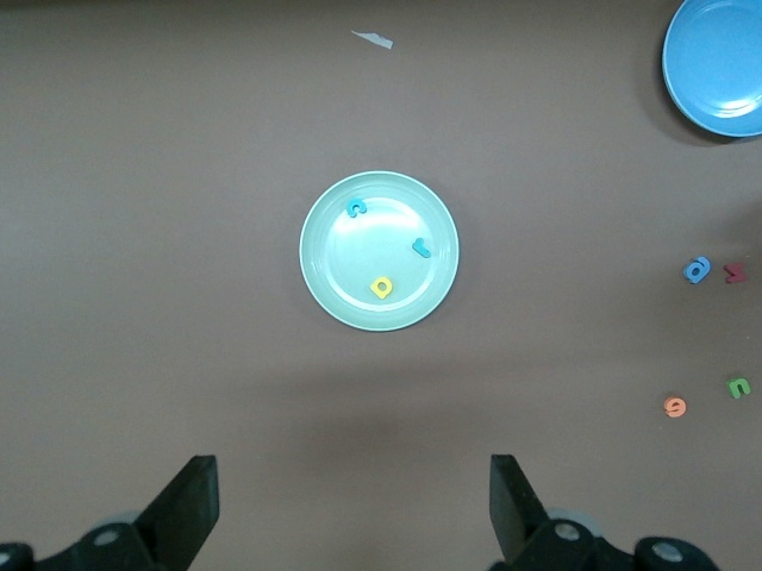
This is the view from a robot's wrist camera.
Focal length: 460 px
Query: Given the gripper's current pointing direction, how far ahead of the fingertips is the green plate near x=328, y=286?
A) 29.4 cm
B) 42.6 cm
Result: B) 42.6 cm
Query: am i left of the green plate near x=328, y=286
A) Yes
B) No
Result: B) No
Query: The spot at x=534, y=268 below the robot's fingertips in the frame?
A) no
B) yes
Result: A) no
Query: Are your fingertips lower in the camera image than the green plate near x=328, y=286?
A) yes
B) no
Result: A) yes
